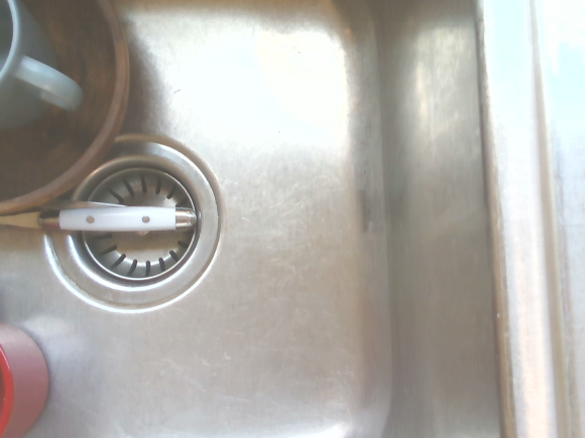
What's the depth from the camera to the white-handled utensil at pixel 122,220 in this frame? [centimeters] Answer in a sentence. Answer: The camera sees the white-handled utensil at pixel 122,220 at a depth of 40.2 centimeters.
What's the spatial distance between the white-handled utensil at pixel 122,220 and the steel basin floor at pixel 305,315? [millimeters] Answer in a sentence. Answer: The 3D distance between the white-handled utensil at pixel 122,220 and the steel basin floor at pixel 305,315 comes to 136 millimeters.
